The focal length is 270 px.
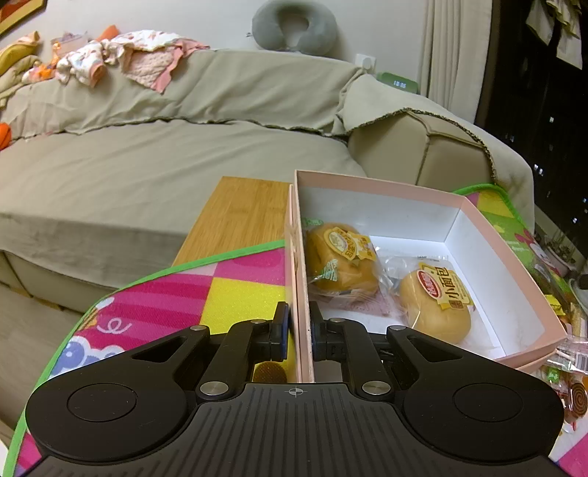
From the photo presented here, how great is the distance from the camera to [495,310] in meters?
0.190

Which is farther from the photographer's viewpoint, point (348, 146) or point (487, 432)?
point (348, 146)

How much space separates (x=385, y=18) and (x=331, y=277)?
1221 mm

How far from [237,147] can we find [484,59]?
2.530 feet

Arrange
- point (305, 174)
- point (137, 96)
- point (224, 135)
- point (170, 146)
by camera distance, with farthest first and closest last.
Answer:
point (137, 96) > point (224, 135) > point (170, 146) > point (305, 174)

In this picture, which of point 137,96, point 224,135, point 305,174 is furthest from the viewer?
point 137,96

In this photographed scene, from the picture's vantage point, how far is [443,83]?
664 mm

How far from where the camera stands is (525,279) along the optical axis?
0.163m

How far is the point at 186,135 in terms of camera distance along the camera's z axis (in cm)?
71.0

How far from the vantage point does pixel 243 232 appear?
0.945 ft

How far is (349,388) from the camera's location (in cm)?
6.2

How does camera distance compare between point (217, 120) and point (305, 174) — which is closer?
point (305, 174)

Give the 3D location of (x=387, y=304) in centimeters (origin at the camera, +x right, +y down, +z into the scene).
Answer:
(7.0, 4.7, 19.5)

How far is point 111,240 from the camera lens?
438mm

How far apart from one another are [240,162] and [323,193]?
1.311 feet

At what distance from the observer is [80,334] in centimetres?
14.9

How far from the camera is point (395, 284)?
0.209 meters

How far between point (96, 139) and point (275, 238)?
816 mm

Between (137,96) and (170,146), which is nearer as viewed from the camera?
(170,146)

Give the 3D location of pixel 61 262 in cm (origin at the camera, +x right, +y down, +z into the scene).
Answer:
(-55.2, 4.7, 47.4)

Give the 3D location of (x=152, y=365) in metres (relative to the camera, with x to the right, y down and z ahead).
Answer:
(-0.039, 0.034, 0.063)

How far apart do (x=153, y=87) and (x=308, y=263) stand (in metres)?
0.980

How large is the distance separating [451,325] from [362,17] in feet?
4.003
